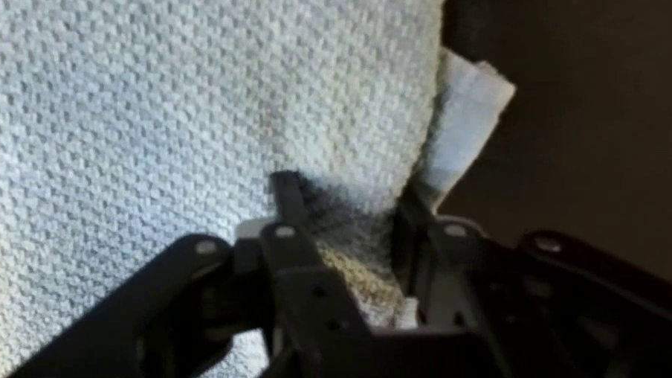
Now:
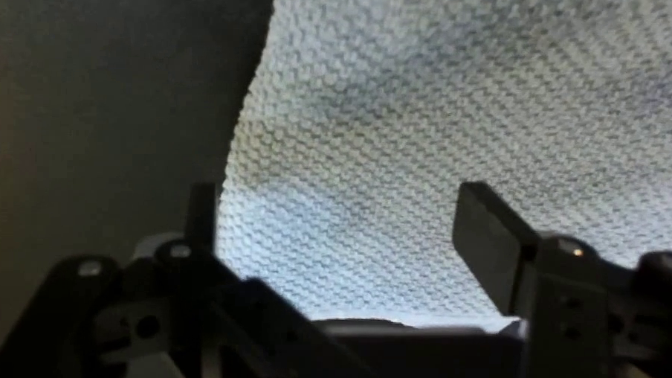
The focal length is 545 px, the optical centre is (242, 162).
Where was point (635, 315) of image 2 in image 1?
on the gripper
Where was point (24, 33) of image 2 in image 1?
out of view
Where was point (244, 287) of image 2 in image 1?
on the gripper
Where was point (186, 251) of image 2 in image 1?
on the gripper
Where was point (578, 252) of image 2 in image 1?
on the gripper
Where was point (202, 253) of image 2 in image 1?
on the gripper
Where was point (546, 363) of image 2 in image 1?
on the gripper
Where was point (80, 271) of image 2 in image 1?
on the gripper
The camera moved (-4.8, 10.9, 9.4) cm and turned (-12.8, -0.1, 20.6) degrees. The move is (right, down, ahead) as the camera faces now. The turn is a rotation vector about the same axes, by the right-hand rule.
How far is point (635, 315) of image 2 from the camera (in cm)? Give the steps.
Match in image 1: it moves with the camera, so can't triangulate
Depth by eye: about 11.3 cm
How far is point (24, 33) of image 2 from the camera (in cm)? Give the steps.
Match in image 1: out of view, so can't triangulate
Depth by eye: about 18.1 cm
